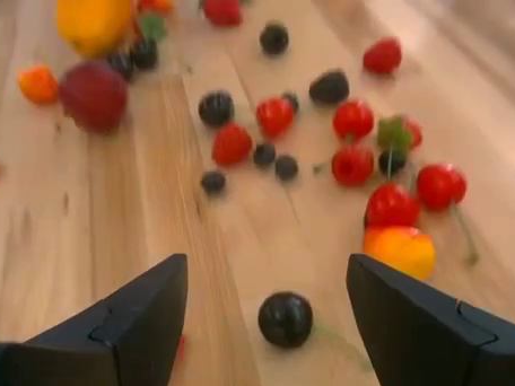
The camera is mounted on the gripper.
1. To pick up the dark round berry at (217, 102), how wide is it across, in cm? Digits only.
2.3
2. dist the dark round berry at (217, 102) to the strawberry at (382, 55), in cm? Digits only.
12.5
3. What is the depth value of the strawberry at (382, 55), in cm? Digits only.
26.1
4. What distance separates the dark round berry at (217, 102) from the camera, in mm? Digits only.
245
